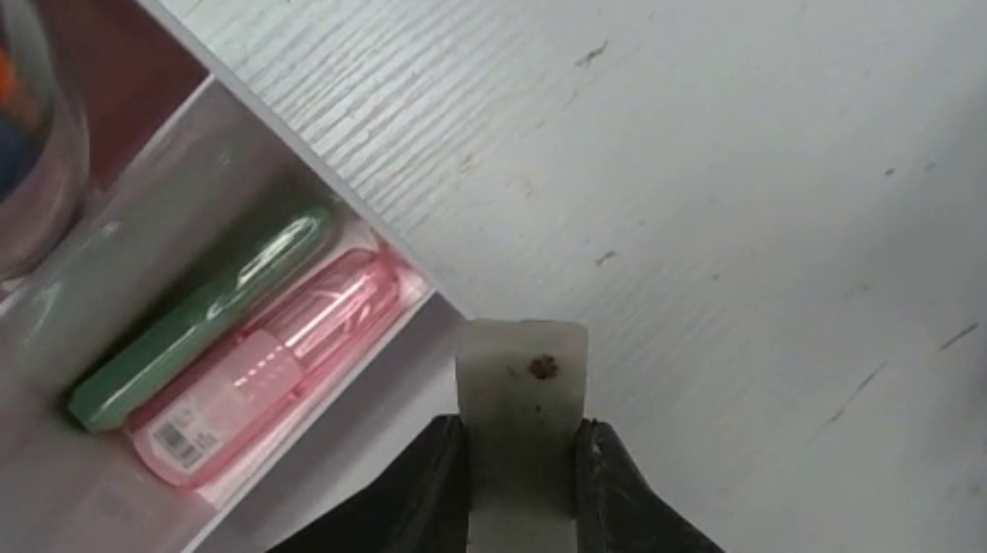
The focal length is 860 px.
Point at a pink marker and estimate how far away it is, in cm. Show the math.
Pixel: (238, 390)
Edges: (148, 467), (394, 262)
Apparent size = √((394 - 148)² + (467 - 262)²) = 320 px
True size ≈ 8.7 cm
Depth = focal length · true size / apparent size = 860 · 8.7 / 320 = 23.4 cm
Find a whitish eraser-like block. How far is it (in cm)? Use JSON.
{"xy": [519, 371], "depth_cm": 13.8}
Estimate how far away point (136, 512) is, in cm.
22.4
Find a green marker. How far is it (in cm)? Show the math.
Pixel: (181, 336)
Edges: (79, 422), (331, 207)
Apparent size = √((331 - 79)² + (422 - 207)²) = 331 px
True size ≈ 8.5 cm
Depth = focal length · true size / apparent size = 860 · 8.5 / 331 = 22.1 cm
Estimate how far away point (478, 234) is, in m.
0.259
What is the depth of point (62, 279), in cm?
14.8
